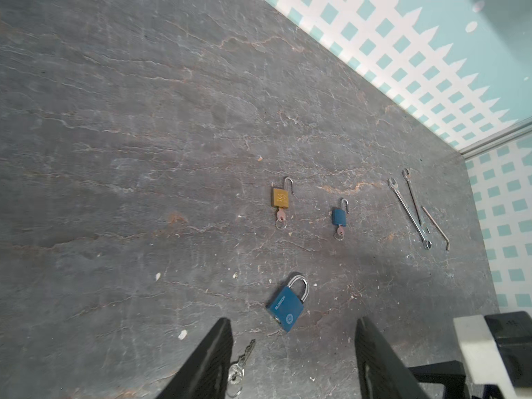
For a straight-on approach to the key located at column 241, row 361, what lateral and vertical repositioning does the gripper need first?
left 2.1 inches; down 6.7 inches
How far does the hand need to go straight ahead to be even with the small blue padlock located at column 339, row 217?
about 10.5 inches
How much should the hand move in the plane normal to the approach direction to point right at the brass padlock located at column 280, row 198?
left 0.5 inches; down 2.3 inches
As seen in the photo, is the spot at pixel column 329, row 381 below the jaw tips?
yes
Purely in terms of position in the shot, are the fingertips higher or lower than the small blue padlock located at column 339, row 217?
lower
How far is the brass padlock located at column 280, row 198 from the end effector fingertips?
about 9.5 inches
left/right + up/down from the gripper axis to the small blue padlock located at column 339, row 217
right 3.3 inches; down 4.2 inches
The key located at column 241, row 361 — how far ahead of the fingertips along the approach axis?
about 3.5 inches
